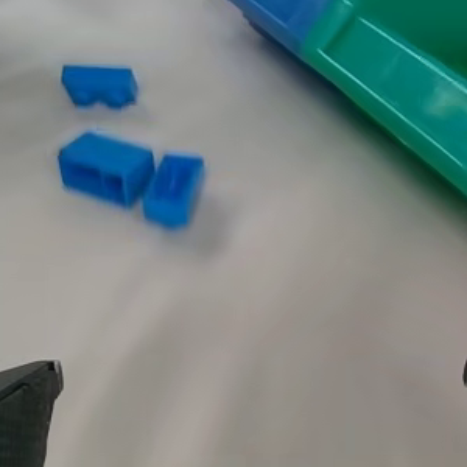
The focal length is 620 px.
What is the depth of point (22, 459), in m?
0.084
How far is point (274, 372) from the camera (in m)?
0.171
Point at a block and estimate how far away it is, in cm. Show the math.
Position in the image: (172, 196)
Endpoints: (153, 182), (199, 197)
Span in the image = √((199 − 153)² + (197 − 182)²) = 48 px
Physical span ≈ 1.7 cm
Distance = focal length × physical span ÷ span in the image = 620 × 1.7 ÷ 48 = 22.0 cm
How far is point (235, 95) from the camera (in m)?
0.281
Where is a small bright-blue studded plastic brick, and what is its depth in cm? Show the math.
Position in the image: (106, 167)
Endpoints: (59, 152), (148, 181)
Span in the image = √((148 − 59)² + (181 − 152)²) = 94 px
Physical span ≈ 3.3 cm
Distance = focal length × physical span ÷ span in the image = 620 × 3.3 ÷ 94 = 21.8 cm
